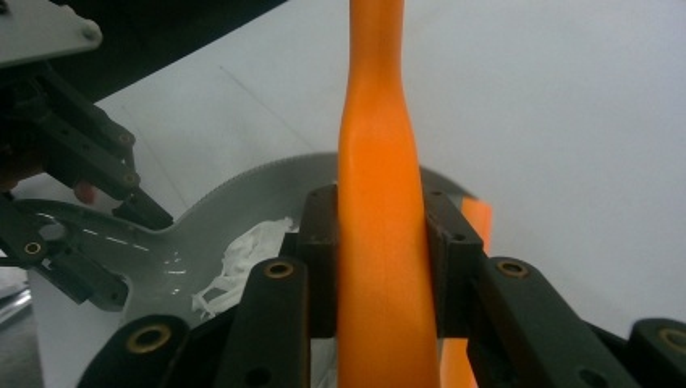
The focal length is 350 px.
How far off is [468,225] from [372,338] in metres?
0.034

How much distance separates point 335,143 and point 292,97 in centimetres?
6.7

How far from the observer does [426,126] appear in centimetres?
24.2

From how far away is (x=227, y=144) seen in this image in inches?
10.49

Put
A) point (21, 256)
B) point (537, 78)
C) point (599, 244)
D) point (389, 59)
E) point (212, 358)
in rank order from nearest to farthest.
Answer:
point (212, 358) < point (389, 59) < point (21, 256) < point (599, 244) < point (537, 78)

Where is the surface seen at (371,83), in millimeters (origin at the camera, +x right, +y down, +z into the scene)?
(9, -34, 109)

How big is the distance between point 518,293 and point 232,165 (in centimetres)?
22.3

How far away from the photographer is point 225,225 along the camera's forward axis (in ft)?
0.634

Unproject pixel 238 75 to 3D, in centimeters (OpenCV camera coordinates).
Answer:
(-9.4, -10.7, 31.8)

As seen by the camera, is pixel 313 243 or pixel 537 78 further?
pixel 537 78

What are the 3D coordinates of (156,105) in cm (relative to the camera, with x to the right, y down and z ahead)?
(-16.7, -7.9, 31.3)

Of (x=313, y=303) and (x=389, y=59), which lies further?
(x=389, y=59)

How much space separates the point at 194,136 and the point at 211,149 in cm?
2.5

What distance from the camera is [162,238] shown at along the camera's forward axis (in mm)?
190

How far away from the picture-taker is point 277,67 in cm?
31.4

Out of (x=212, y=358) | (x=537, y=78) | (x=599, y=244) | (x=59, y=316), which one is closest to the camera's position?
(x=212, y=358)

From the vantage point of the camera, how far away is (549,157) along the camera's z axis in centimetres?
21.1

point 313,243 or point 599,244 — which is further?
point 599,244

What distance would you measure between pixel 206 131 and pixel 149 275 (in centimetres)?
13.1

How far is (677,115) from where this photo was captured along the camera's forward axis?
21.3 centimetres

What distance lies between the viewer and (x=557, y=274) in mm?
171

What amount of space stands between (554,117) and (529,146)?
0.031 meters

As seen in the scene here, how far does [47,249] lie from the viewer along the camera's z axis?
15.7cm
